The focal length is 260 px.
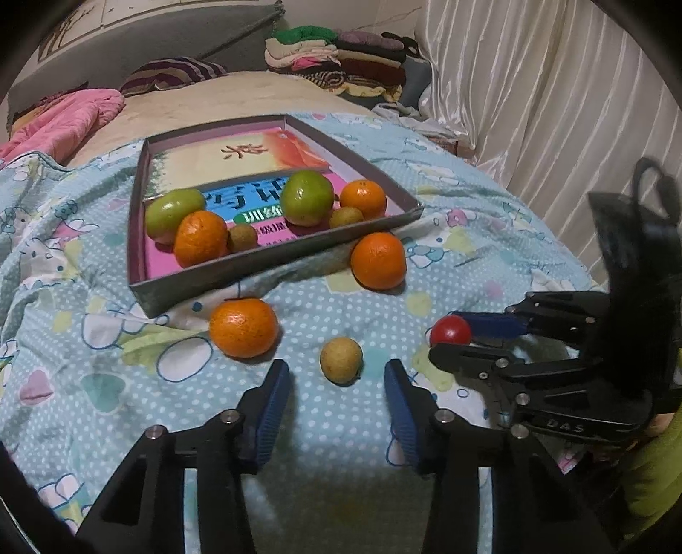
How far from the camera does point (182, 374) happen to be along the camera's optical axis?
11.8 centimetres

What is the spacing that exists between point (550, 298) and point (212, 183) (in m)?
0.31

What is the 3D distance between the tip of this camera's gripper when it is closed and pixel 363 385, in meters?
0.02

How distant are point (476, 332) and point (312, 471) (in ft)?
0.45

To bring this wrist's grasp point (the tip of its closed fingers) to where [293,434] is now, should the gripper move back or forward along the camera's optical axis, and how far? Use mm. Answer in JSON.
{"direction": "back", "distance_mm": 18}

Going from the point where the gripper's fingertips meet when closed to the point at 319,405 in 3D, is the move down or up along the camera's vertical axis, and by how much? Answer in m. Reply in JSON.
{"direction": "down", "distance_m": 0.019}

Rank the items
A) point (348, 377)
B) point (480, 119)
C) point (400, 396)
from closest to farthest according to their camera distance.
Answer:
point (400, 396) < point (348, 377) < point (480, 119)

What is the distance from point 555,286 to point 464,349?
0.20 metres

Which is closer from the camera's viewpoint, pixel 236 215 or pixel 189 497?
pixel 189 497

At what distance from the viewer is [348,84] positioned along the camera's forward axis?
3.919 ft

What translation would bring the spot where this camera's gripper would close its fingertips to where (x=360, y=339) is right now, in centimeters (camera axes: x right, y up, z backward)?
(1.3, 1.0, -2.3)

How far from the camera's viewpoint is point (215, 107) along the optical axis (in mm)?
460

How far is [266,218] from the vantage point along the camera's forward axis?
0.669 ft

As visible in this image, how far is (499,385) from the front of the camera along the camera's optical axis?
0.11 m

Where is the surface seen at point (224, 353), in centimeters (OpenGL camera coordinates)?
(-6.2, -3.0, -13.2)

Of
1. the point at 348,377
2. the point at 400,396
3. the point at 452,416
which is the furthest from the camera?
the point at 348,377

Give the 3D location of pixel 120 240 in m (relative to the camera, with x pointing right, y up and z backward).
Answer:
(-0.180, 0.048, -0.157)

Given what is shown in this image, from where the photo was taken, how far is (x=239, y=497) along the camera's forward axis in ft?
0.16

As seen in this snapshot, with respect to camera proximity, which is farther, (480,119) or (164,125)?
(480,119)

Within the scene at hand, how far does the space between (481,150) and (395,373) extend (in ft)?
5.41

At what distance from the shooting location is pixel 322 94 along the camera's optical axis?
679mm

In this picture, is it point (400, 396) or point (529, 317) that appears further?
point (529, 317)

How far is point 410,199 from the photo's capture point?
215mm

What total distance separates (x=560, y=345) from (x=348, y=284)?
0.672 ft

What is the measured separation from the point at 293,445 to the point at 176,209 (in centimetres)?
16.5

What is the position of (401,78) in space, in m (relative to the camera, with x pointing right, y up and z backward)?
(0.430, 1.507, -1.283)

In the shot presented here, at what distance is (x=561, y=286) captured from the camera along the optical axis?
23.5cm
